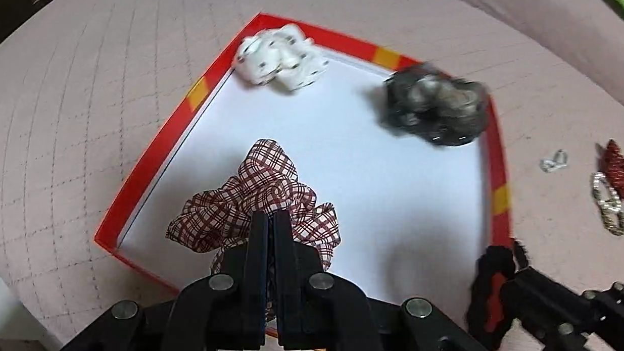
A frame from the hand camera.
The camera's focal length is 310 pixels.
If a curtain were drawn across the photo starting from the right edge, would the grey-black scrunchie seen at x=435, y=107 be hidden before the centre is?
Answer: Yes.
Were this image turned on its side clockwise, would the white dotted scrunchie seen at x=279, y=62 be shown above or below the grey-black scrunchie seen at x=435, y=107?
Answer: Above.
